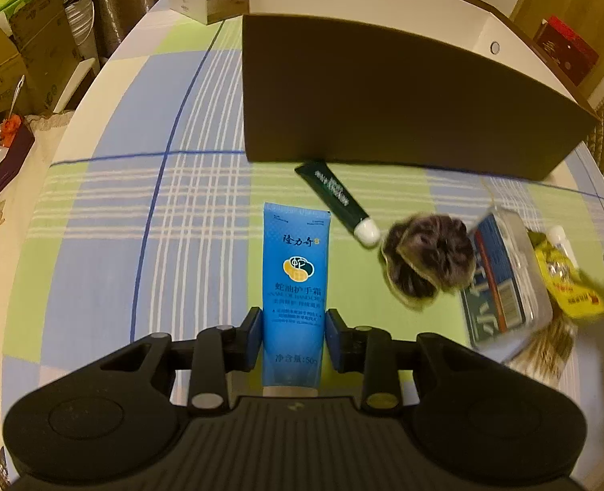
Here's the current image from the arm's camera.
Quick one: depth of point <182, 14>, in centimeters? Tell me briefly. In this image, the depth of point <182, 14> is roughly 33.3 centimeters.
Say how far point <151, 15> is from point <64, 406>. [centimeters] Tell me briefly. The direct distance between point <151, 15> and point <64, 406> works out to 53.8 centimeters.
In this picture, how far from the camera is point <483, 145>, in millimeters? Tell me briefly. Relative to the camera, point <483, 145> sits at a depth of 213 millimeters.
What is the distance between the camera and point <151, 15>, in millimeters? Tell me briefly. Along the camera's viewing axis, point <151, 15> is 332 millimeters out.
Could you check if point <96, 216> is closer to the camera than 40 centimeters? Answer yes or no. yes
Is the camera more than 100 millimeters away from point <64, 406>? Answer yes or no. no
